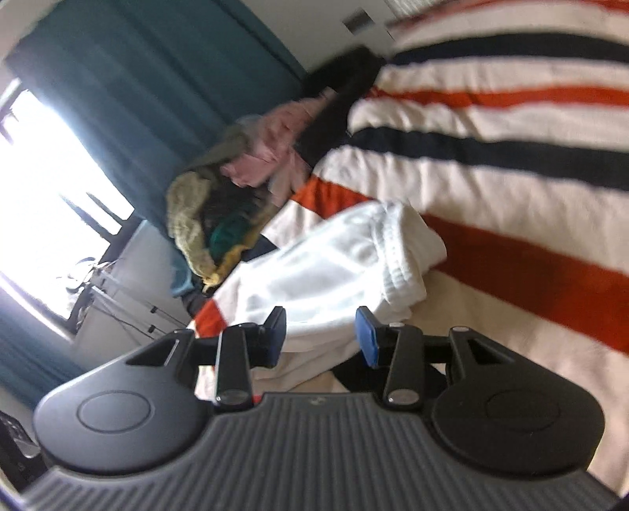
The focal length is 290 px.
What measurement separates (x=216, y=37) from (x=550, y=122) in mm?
1873

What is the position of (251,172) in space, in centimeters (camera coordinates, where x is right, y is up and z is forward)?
(-31.8, 33.0, 128.8)

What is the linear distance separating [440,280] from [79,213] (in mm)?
2027

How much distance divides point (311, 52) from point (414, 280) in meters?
1.83

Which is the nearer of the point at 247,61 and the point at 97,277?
the point at 97,277

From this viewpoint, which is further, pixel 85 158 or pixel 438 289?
pixel 85 158

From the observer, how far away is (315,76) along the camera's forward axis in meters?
1.67

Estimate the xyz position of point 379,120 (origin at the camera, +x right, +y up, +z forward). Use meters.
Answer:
(0.145, 0.302, 0.663)

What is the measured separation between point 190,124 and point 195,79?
0.29m

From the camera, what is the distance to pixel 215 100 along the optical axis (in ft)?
5.05

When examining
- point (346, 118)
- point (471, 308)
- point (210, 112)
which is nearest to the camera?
point (471, 308)

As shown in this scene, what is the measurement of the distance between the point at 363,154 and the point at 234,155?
915 millimetres

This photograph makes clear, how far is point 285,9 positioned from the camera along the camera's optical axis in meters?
1.33

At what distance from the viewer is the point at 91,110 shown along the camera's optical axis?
3.794 feet

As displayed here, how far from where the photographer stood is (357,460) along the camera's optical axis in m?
0.04

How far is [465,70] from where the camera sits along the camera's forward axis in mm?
585

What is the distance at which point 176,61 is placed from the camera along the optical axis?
53.54 inches

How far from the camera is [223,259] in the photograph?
1291 millimetres

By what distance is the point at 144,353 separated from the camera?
7.0cm

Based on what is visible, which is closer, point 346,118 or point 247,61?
point 346,118

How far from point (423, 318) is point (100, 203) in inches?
76.09

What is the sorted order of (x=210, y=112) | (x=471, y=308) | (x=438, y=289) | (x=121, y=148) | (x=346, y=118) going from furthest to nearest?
(x=210, y=112) > (x=121, y=148) > (x=346, y=118) > (x=438, y=289) > (x=471, y=308)

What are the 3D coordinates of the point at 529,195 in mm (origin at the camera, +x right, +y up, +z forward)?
(287, 68, 325)
